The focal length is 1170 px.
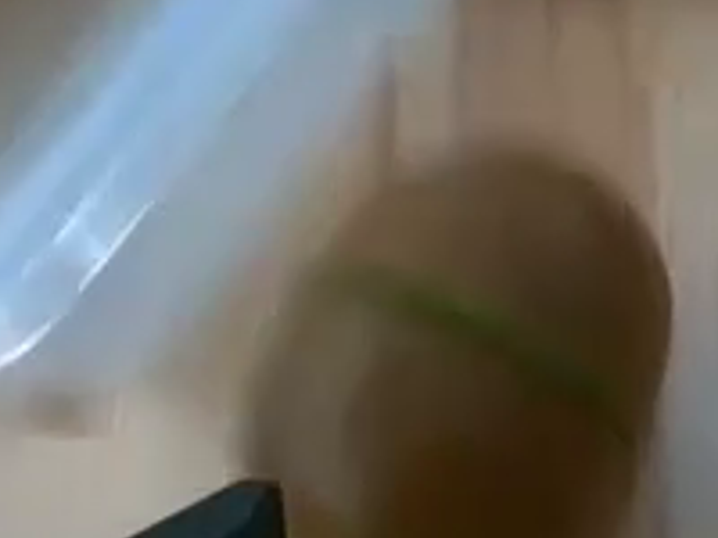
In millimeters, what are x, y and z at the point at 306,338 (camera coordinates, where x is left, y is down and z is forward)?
(6, 9, 149)

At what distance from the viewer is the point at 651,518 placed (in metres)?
0.170

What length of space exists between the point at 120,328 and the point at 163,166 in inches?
1.15

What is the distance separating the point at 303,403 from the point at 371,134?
7.2 centimetres

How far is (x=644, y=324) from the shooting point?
0.488ft

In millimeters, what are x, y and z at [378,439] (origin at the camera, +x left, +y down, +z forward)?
(-3, 21, 142)

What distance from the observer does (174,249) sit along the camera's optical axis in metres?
0.206

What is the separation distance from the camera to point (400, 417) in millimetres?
141

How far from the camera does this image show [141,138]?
214mm

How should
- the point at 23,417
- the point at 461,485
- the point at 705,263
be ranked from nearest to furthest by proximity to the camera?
1. the point at 461,485
2. the point at 705,263
3. the point at 23,417

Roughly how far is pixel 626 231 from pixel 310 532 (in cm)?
5.7

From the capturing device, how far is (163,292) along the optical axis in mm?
204

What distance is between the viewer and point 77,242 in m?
0.211

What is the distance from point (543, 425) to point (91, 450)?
0.287 ft

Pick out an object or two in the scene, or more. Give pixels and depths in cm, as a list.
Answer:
- brown kiwi-like ball [468, 432]: 13.9 cm

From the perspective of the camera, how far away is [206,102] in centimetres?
21.3

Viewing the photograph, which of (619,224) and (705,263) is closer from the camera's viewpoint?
(619,224)

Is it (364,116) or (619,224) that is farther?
(364,116)
